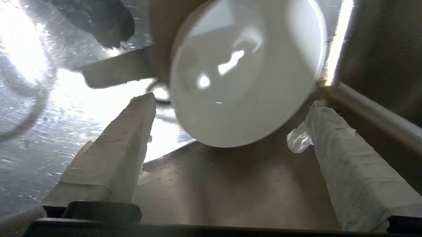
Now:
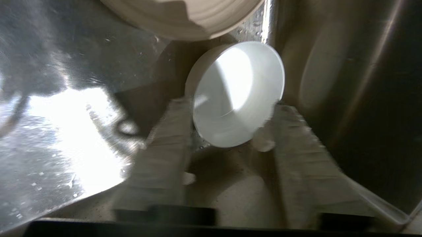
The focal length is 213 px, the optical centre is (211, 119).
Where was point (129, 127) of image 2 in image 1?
[165, 90]
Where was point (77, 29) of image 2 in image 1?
out of view
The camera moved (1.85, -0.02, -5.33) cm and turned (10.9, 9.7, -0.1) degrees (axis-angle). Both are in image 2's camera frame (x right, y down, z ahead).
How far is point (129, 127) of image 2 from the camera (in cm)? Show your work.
Same point in image 1: (165, 90)
Lens distortion: small
Without the rotation = (165, 90) rotated by (-10.9, -9.7, 0.1) degrees = (126, 130)
Parallax in x = 126 − 129 = -3 px, too small to triangulate
Depth ≈ 22.7 cm
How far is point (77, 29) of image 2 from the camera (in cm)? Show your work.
Same point in image 1: out of view, so can't triangulate
Depth ≈ 17.1 cm
